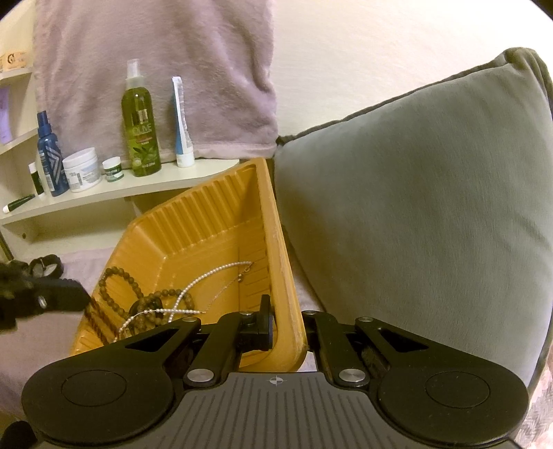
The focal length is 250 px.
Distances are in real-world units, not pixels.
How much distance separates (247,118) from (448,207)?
1.017ft

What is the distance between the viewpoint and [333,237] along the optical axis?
23.1 cm

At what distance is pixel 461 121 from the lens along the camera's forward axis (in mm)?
136

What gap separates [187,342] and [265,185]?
0.157 meters

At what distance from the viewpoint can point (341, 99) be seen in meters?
0.405

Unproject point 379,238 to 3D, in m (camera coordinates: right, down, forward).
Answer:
(0.080, -0.001, 0.191)

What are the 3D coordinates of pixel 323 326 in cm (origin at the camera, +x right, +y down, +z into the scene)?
(1.6, 3.1, 8.5)

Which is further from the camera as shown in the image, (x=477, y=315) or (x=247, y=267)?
(x=247, y=267)

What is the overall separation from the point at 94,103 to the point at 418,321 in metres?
0.494

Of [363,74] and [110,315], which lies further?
[363,74]

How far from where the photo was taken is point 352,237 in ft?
0.700

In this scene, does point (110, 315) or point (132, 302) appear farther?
point (132, 302)

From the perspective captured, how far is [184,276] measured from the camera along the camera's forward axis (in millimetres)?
284

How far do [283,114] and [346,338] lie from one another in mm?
414

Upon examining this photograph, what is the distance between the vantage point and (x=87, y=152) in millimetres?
300

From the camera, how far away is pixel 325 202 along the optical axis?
242 millimetres

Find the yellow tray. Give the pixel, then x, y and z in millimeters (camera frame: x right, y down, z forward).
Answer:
[194,242], at (-112, 4, 331)

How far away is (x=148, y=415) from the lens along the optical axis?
3.9 cm
